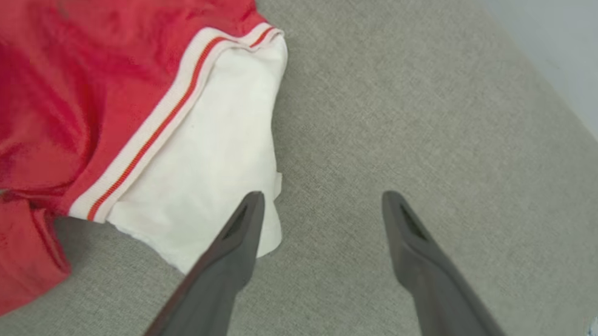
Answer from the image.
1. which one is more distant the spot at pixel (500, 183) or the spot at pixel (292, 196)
the spot at pixel (500, 183)
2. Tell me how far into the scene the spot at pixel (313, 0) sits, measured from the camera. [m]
0.199 metres
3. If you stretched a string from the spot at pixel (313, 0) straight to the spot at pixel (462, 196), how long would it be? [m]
0.177 metres
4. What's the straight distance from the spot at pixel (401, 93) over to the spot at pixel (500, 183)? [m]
0.113 metres
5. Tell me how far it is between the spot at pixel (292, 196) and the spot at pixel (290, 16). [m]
0.116 metres
